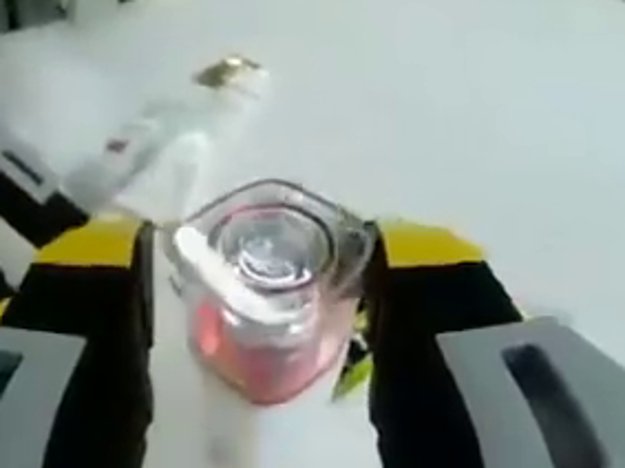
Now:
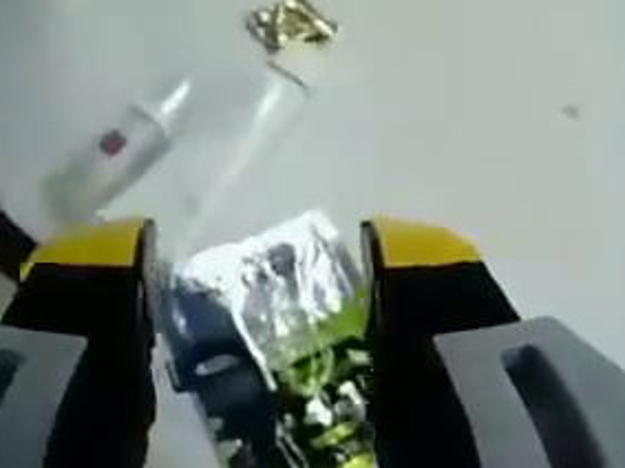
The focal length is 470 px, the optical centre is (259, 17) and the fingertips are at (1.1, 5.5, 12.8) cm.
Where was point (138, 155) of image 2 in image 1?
[137, 155]
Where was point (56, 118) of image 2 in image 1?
[51, 149]
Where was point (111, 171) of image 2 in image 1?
[120, 165]
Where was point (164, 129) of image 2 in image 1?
[153, 135]
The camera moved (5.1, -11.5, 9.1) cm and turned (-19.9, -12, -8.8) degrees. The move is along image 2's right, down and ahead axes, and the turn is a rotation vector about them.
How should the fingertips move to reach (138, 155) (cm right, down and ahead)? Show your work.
Same point in image 1: (137, 155)
Lens distortion: small
Corrected for the turn = (137, 155) rotated by (19.9, 12, 8.8) degrees = (235, -25)
Parallax in y = -25 - 155 = -180 px
Pixels from centre = -25 - 17 = -42 px
Depth = (focal length · move down - pixels from centre · move ahead) / parallax = (470 · (-11.5) - (-42) · 9.1) / (-180) = (-5405 - (-382.2)) / (-180) = -5022.8 / (-180) = 27.9 cm
Right of the camera ≈ -7.6 cm
Down from the camera ≈ 8.7 cm
From the fingertips = (right, down, depth) - fingertips = (-7.6, 8.7, 27.9) - (1.1, 5.5, 12.8) = (-8.7, 3.2, 15.1) cm
Between the fingers? no
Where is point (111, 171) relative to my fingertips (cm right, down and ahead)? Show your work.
Same point in image 1: (120, 165)
Lens distortion: noticeable, but triangulation still works here
Corrected for the turn = (120, 165) rotated by (19.9, 12, 8.8) degrees = (219, -19)
Parallax in y = -19 - 171 = -190 px
Pixels from centre = -19 - 17 = -36 px
Depth = (focal length · move down - pixels from centre · move ahead) / parallax = (470 · (-11.5) - (-36) · 9.1) / (-190) = (-5405 - (-327.6)) / (-190) = -5077.4 / (-190) = 26.7 cm
Right of the camera ≈ -9.1 cm
Down from the camera ≈ 9.4 cm
From the fingertips = (right, down, depth) - fingertips = (-9.1, 9.4, 26.7) - (1.1, 5.5, 12.8) = (-10.2, 3.9, 13.9) cm
Between the fingers? no
